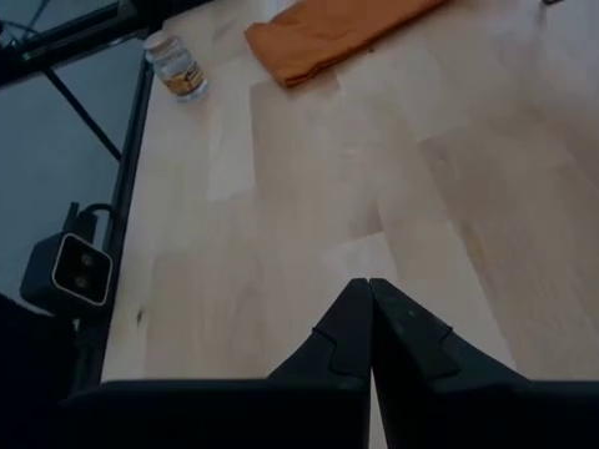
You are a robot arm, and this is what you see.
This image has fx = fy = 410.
- Is the breadth of the jar near <175, 67> smaller than 0.084 m? Yes or no?
- Yes.
- How much distance separates the camera from the jar near <175, 67>?
- About 0.398 m.
